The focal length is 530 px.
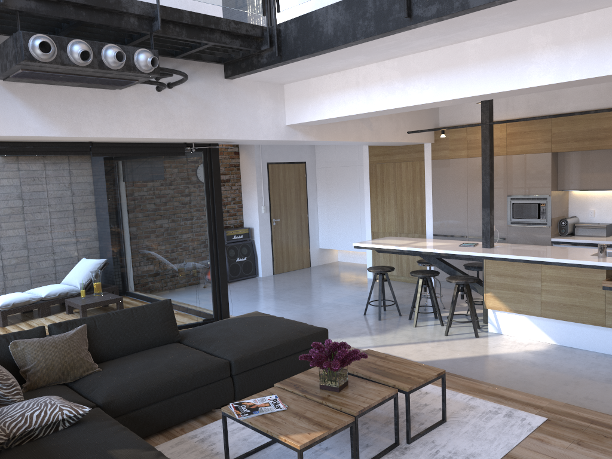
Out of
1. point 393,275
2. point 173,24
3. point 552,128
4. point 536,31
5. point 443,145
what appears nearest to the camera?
point 536,31

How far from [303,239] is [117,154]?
5.81m

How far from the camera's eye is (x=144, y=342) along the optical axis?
4061 mm

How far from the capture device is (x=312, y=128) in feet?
20.7

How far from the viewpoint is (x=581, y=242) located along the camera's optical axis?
6728 mm

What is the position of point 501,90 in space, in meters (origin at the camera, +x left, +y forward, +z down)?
(-1.54, 4.17, -1.16)

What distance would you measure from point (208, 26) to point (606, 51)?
301 centimetres

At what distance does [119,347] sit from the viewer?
3923 millimetres

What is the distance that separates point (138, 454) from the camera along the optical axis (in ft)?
8.18

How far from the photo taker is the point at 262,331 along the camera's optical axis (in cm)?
438

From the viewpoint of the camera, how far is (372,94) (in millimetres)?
5085

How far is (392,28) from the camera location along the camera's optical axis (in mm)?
3876

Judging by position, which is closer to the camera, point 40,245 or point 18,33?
point 18,33

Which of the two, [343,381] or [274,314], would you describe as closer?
[343,381]

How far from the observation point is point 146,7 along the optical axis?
4012mm

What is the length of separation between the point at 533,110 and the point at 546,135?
45 cm

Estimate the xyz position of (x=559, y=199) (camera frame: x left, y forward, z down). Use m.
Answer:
(-3.40, 7.12, -0.51)

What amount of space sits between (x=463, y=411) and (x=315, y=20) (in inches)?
128

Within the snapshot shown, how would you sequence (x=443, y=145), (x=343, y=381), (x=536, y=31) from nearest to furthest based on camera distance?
(x=343, y=381)
(x=536, y=31)
(x=443, y=145)

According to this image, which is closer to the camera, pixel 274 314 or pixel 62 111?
pixel 62 111

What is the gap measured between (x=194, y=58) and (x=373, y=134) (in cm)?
283

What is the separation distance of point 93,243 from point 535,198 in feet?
18.2

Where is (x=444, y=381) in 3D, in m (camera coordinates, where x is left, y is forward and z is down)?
(-0.89, 3.41, 0.93)
